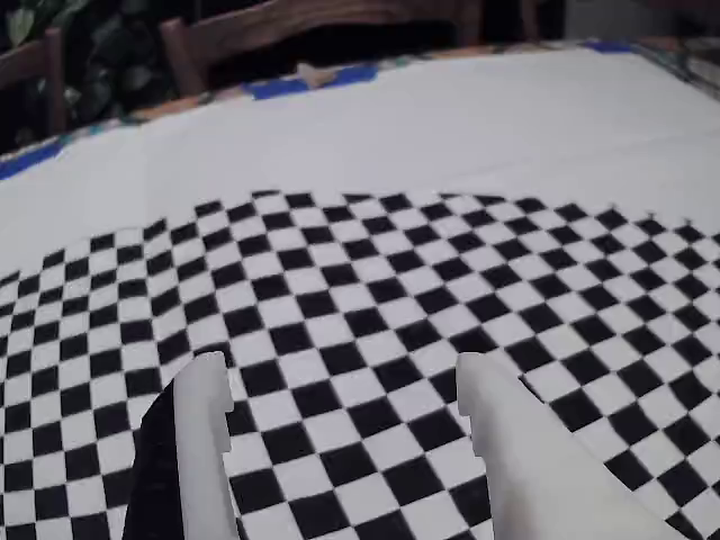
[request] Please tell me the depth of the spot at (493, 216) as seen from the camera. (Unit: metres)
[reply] 0.396 m
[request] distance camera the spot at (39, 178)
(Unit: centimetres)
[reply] 46.7 cm
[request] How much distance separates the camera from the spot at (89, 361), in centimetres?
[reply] 28.6 cm
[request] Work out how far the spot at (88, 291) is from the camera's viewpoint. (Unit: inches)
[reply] 13.3 in
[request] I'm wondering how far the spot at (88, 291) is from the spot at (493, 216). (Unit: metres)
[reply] 0.265 m
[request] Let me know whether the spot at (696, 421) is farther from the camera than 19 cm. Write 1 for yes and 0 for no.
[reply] 1
